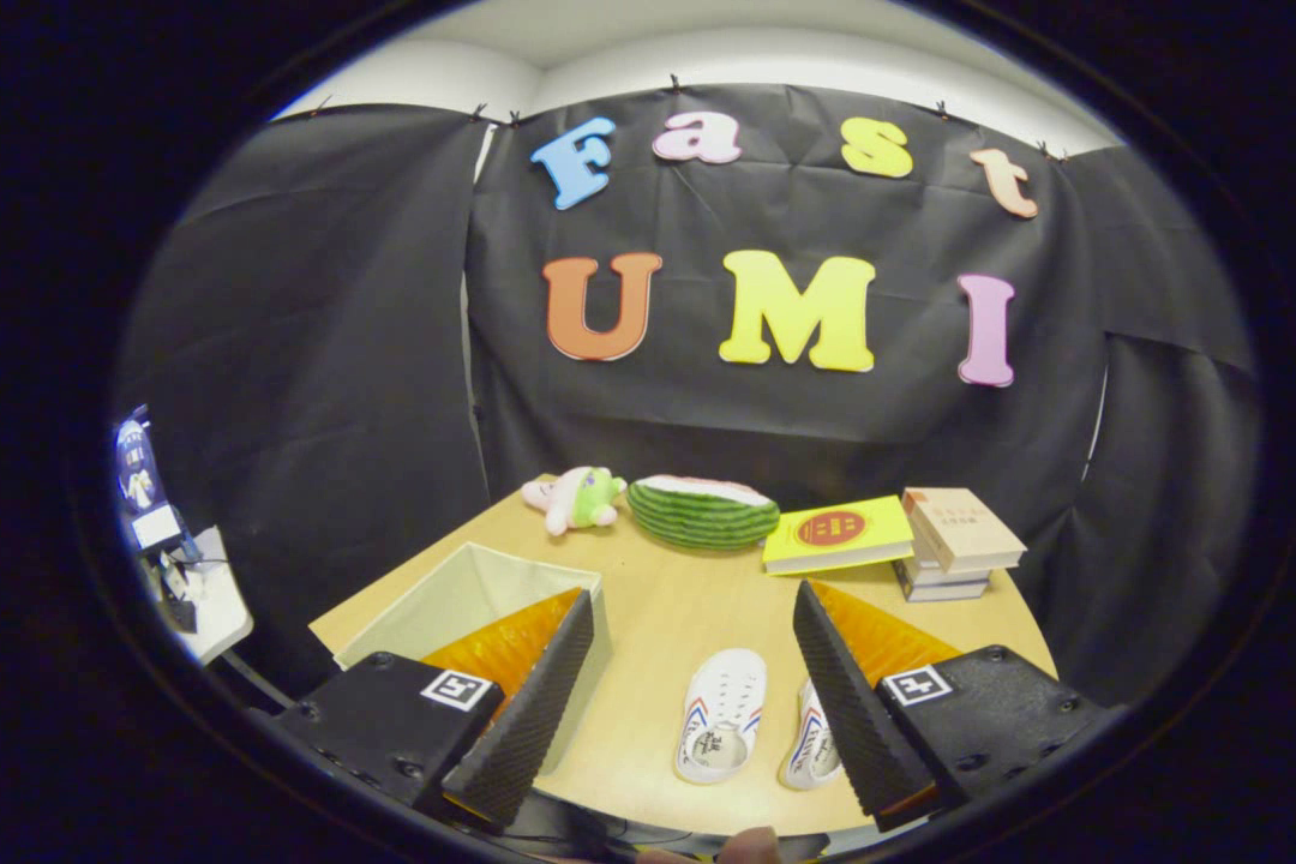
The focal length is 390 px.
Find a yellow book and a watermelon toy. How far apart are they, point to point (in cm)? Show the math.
Yellow book: pixel (841, 535), depth ≈ 63.4 cm
Watermelon toy: pixel (702, 514), depth ≈ 67.2 cm
Offset in the image plane ≈ 25.5 cm
Depth offset = 67.2 - 63.4 = 3.8 cm
Total distance = sqrt(offset in the image plane^2 + depth offset^2) = sqrt(25.5^2 + 3.8^2) = 25.8 cm
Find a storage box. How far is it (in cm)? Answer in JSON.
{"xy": [484, 583], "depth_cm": 41.3}
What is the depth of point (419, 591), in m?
0.321
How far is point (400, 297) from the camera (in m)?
0.744
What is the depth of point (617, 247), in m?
0.836
